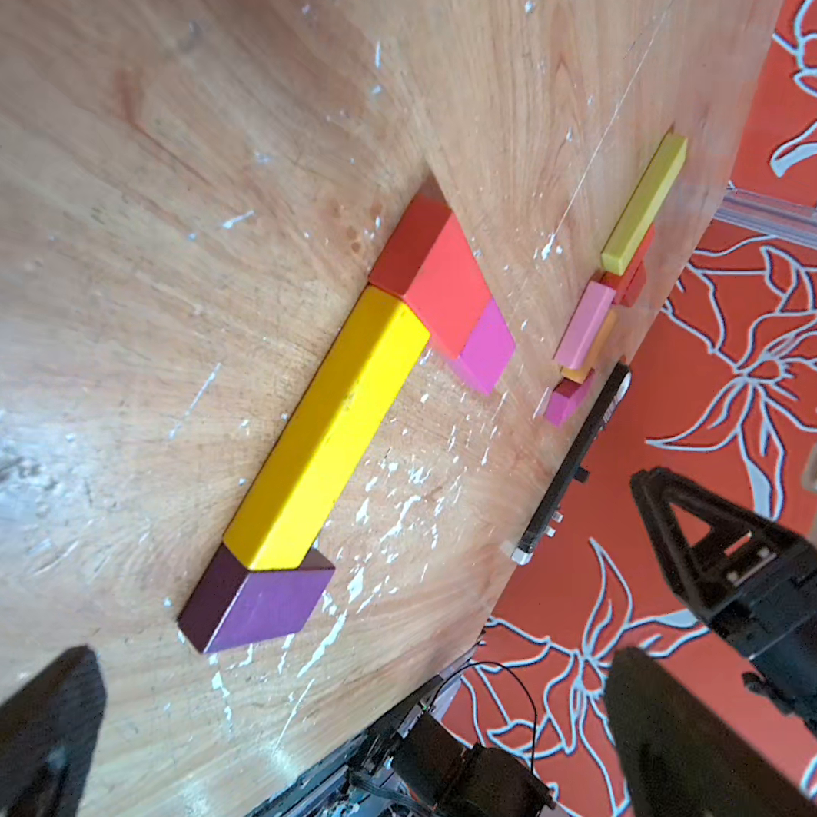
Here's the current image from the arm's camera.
Q1. State whether the red block near (427, 270) appears left or right of the gripper.
A1. right

Q2. State whether the pink block near (489, 350) appears left or right of the gripper.
A2. right

Q3. State whether the magenta rectangular block near (243, 607) appears left or right of the gripper.
A3. left

Q4. What's the along-axis gap between the gripper tips and the pink block near (489, 350)? Answer in cm. Roughly is fine.
A4. about 15 cm

Q5. How much further along its pointing direction must the tool tip go to reach the level of the red block near (427, 270)? Answer in cm. Roughly is fine.
A5. about 9 cm

